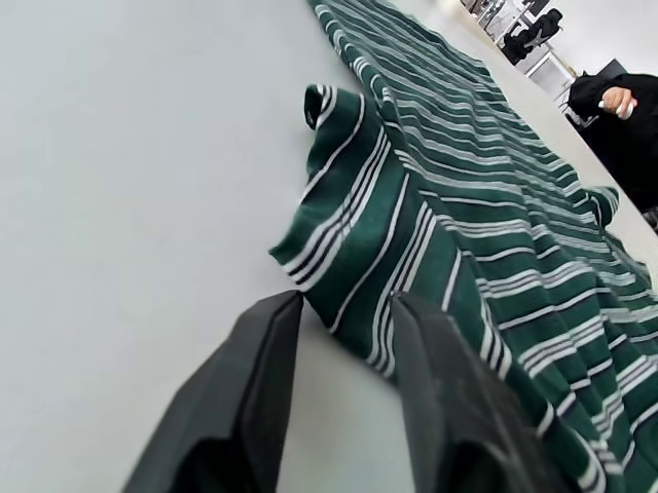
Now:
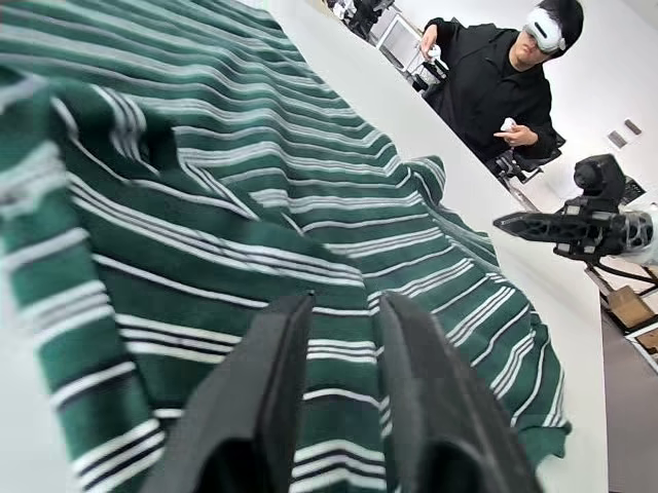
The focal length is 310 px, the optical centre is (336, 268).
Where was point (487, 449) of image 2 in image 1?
on the gripper
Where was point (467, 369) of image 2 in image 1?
on the gripper
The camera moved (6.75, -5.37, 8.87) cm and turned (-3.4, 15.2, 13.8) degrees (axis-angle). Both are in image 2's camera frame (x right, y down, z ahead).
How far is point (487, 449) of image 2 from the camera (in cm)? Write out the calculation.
In image 1: it moves with the camera, so can't triangulate
Estimated depth ≈ 5.5 cm
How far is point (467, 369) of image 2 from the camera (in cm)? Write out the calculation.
In image 1: it moves with the camera, so can't triangulate
Estimated depth ≈ 6.6 cm
